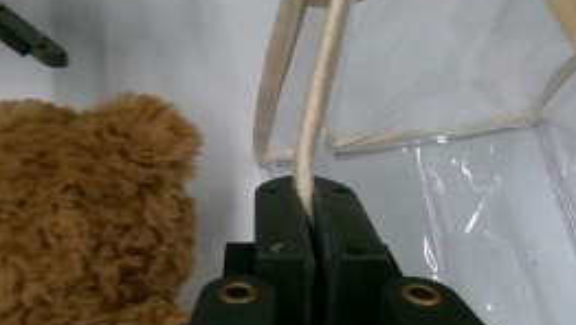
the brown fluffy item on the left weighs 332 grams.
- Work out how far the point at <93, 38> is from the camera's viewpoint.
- Approximately 0.363 m
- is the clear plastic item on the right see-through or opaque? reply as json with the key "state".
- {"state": "see-through"}
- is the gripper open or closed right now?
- the gripper is closed, pinching a cord between its fingers.
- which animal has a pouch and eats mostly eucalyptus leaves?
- the koala has a pouch and eats mostly eucalyptus leaves.
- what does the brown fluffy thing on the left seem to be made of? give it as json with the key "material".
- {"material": "plush faux fur"}
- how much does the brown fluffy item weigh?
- 332 grams
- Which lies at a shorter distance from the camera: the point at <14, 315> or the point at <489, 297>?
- The point at <14, 315>
